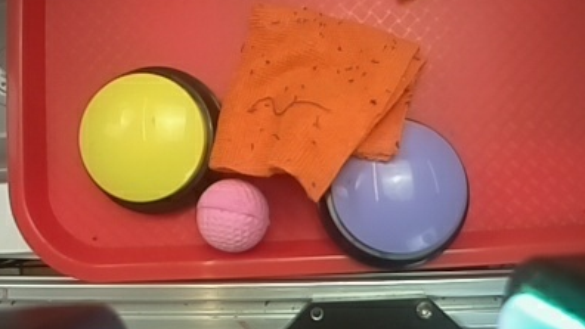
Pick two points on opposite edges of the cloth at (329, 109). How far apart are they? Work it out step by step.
Physical size: about 9.8 cm
Edge pixels: (235, 79), (401, 132)
Apparent size = sqrt((401 - 235)^2 + (132 - 79)^2) = 174 px
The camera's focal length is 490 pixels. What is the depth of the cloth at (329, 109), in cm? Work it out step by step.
Depth = focal length * physical size / apparent size = 490 * 9.8 / 174 = 27.6 cm
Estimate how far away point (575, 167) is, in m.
0.297
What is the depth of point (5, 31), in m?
0.308
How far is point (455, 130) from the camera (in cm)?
29.7
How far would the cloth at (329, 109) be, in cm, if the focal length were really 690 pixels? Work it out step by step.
Depth = focal length * physical size / apparent size = 690 * 9.8 / 174 = 38.9 cm
